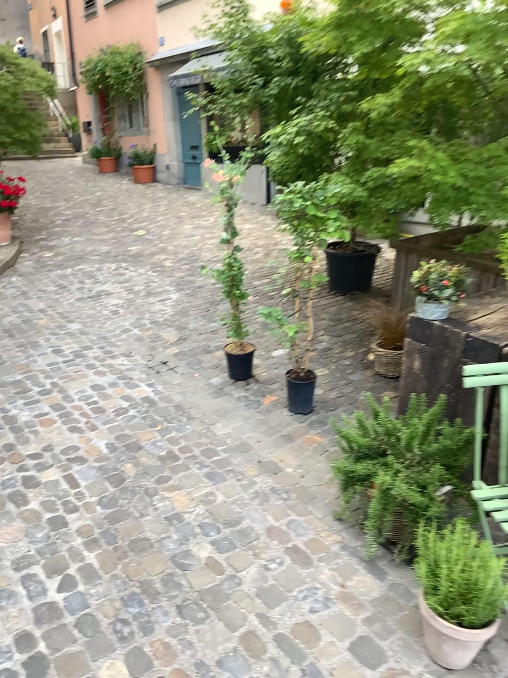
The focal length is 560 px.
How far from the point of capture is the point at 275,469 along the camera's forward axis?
269cm

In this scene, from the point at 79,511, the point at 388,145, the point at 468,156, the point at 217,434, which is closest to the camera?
the point at 79,511

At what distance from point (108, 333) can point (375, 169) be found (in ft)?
7.61

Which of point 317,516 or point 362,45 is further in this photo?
point 362,45

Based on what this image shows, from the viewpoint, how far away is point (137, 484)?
8.25ft

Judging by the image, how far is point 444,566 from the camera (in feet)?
5.41

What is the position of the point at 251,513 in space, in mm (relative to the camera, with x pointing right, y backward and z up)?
(-7, -2348, -760)

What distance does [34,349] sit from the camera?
4004 mm

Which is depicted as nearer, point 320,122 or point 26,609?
point 26,609

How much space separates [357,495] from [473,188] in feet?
4.89

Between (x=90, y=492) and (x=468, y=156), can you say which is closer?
(x=90, y=492)

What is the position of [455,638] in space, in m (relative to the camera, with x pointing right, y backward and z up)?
(0.59, -1.65, -0.90)

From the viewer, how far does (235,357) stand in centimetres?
346

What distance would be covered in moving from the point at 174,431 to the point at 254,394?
630 millimetres

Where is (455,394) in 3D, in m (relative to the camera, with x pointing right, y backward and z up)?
(0.85, -2.37, -0.27)

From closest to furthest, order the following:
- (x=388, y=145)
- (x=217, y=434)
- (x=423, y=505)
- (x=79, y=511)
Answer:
(x=423, y=505) < (x=79, y=511) < (x=217, y=434) < (x=388, y=145)

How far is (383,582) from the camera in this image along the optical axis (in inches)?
78.8

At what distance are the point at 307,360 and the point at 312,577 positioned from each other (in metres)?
2.00

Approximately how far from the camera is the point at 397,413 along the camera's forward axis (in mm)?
2762

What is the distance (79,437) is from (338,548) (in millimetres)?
1444

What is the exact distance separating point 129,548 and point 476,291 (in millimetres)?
2177

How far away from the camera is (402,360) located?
2576 millimetres

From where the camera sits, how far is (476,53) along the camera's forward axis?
201cm
